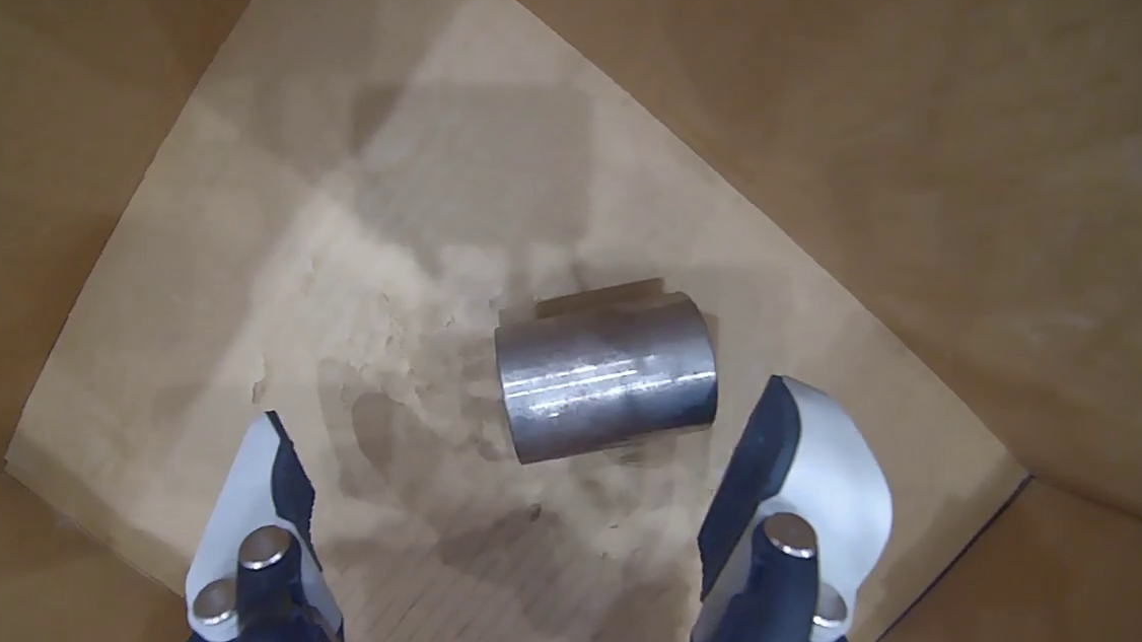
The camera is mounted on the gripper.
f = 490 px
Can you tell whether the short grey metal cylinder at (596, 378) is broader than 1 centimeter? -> yes
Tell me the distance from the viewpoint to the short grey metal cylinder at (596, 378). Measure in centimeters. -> 11.5 centimeters
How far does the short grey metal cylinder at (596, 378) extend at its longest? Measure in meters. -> 0.051 meters
